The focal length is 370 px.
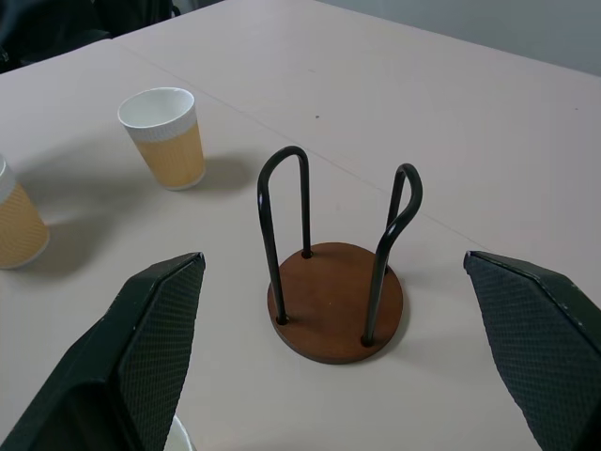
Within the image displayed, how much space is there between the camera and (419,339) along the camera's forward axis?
26.0cm

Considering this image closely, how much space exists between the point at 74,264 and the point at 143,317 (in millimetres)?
314

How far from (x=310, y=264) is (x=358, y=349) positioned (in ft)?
0.26

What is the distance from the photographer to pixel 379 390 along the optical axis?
0.786 feet

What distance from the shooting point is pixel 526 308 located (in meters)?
0.08

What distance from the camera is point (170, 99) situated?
37.3cm

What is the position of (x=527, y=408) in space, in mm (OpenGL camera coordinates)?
(48, -38, -76)

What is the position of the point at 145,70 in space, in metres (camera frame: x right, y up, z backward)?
(-0.245, 0.252, -0.599)

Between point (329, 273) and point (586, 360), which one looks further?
point (329, 273)

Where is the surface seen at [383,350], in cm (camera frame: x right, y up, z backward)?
(6.1, -8.7, -25.7)

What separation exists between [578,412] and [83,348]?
8.5 cm

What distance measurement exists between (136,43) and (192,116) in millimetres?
465

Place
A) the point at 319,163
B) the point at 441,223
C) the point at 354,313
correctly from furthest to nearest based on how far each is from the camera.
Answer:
the point at 319,163 > the point at 441,223 > the point at 354,313

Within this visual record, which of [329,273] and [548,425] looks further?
[329,273]

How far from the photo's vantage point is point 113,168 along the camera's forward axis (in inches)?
16.45

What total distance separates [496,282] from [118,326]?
0.08 metres

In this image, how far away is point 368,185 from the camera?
376mm

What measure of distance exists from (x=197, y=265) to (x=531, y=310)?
7.8 cm

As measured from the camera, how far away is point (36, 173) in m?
0.42

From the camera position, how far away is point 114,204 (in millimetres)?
379

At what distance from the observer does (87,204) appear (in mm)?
381

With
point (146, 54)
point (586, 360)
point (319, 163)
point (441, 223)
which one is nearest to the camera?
point (586, 360)

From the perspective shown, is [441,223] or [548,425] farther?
[441,223]
